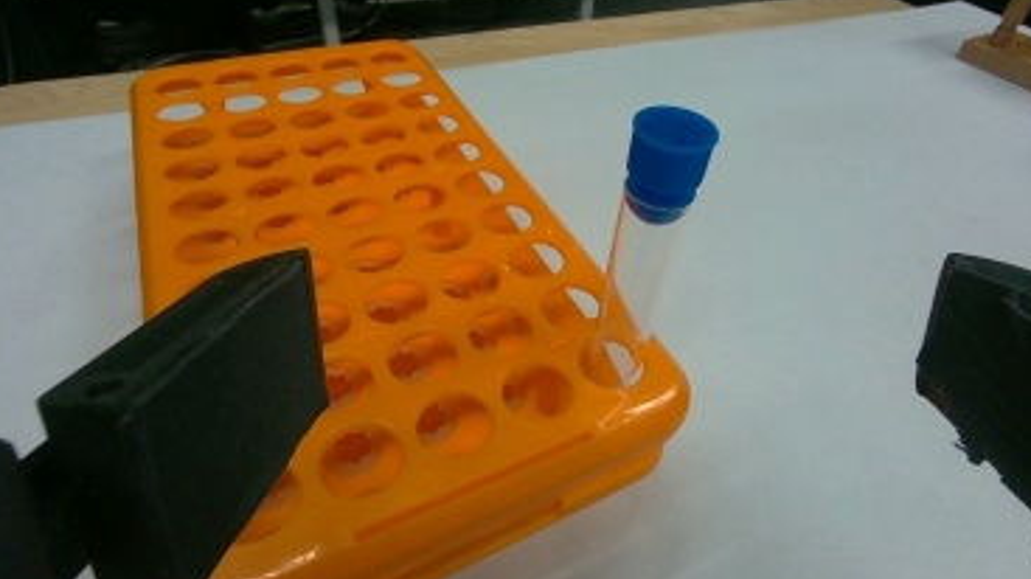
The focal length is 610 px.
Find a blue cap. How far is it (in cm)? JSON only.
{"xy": [675, 133], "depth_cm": 11.7}
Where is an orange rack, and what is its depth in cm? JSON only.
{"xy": [316, 147], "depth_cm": 23.9}
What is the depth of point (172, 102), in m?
0.25
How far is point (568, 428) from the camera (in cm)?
15.0
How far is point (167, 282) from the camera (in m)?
0.17
